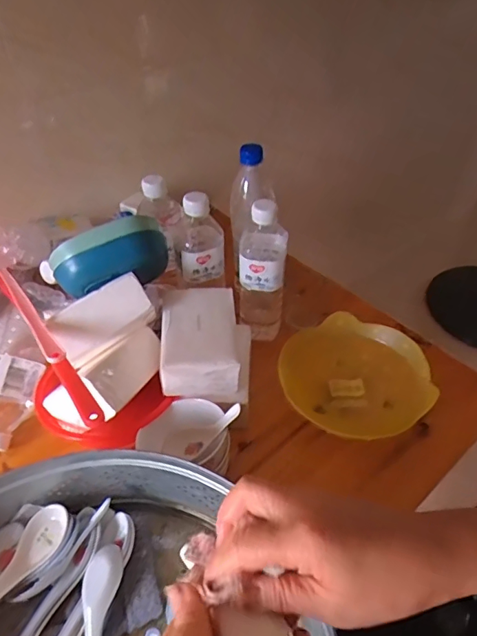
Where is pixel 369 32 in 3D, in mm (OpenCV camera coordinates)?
(132, -287, 486)

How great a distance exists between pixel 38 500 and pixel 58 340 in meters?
0.170

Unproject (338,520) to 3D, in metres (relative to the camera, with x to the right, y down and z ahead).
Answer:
(0.061, 0.122, 0.284)

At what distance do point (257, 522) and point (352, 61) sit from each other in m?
0.548

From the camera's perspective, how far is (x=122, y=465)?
1.529 ft

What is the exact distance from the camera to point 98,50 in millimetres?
641

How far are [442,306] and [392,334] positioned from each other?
1116 millimetres

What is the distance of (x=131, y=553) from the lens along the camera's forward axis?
46.2 centimetres

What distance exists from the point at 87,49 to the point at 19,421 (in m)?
0.490

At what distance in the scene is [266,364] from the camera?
671mm

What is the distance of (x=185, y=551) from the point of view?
1.171 feet

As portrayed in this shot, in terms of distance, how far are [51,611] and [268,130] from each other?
0.836 m

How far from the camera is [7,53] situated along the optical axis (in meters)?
0.648

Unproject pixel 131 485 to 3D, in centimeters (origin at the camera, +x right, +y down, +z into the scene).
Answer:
(-11.4, 17.8, 50.3)

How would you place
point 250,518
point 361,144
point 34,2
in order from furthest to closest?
1. point 361,144
2. point 34,2
3. point 250,518

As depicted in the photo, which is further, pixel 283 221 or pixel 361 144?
pixel 283 221

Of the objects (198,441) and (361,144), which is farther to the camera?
(361,144)

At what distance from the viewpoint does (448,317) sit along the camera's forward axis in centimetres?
164.3

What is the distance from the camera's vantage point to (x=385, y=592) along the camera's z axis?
26.5cm

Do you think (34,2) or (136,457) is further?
(34,2)

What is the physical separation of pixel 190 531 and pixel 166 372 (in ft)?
0.570

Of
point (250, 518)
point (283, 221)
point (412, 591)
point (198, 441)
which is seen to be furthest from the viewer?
point (283, 221)

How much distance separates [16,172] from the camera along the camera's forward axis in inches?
29.41
